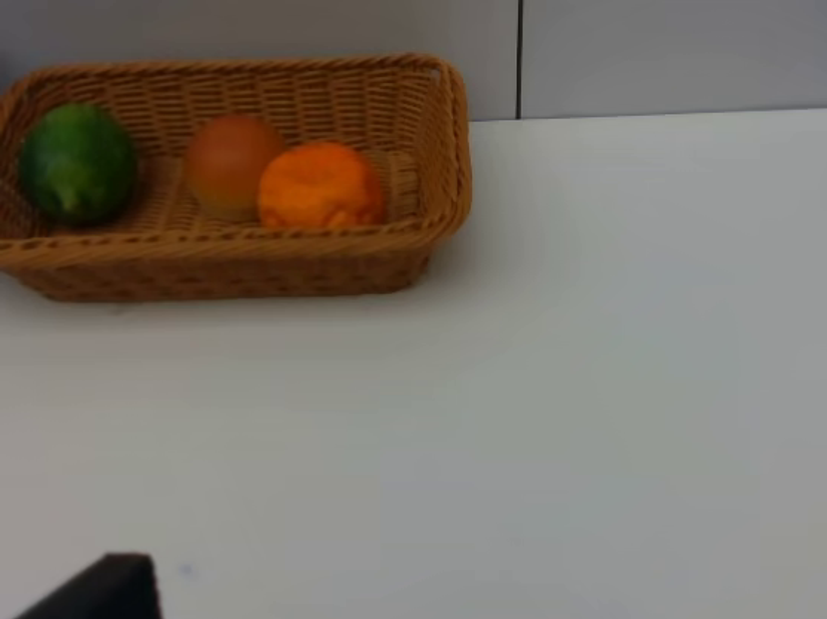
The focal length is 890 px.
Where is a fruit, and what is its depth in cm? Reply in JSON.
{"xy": [77, 155], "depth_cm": 53.6}
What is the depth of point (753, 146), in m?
0.64
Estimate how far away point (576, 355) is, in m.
0.51
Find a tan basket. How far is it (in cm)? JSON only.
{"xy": [394, 107], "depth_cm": 62.0}
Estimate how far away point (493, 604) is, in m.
0.41
